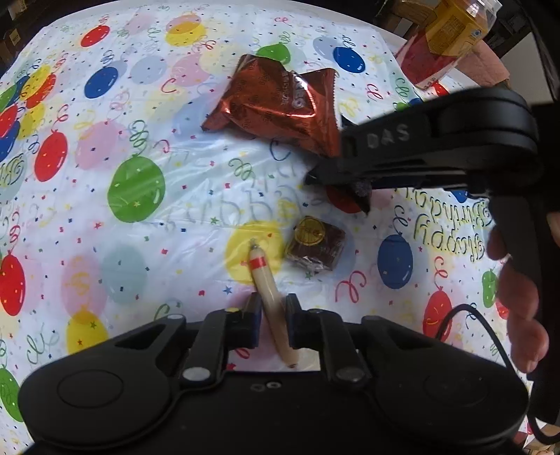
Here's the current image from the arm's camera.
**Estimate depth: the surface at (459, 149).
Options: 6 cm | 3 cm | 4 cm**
6 cm

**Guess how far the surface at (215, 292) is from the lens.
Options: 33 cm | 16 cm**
16 cm

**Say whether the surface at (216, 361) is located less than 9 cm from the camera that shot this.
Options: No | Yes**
Yes

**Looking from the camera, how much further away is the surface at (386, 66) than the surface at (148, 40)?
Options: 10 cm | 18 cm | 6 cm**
6 cm

